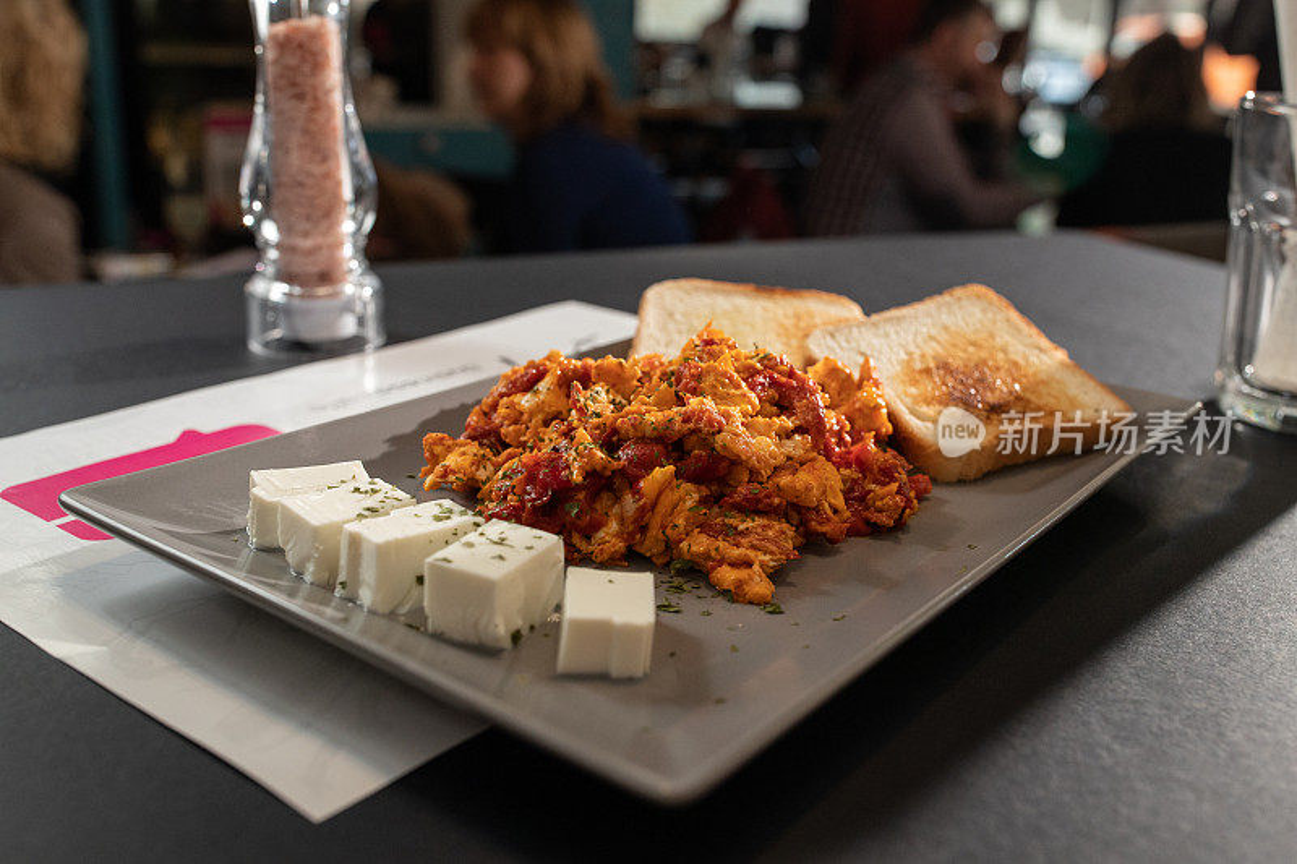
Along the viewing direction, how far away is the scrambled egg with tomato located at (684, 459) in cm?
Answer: 45.2cm
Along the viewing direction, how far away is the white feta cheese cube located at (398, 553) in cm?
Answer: 40.8cm
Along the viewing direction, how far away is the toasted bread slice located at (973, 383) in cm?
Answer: 55.8cm
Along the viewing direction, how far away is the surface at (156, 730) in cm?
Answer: 39.5cm
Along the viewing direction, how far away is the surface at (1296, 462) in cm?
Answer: 57.1cm
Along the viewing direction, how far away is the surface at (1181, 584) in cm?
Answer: 47.6cm
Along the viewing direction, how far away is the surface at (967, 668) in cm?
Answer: 42.6cm
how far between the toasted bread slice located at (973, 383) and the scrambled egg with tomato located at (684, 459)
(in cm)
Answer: 14.5cm
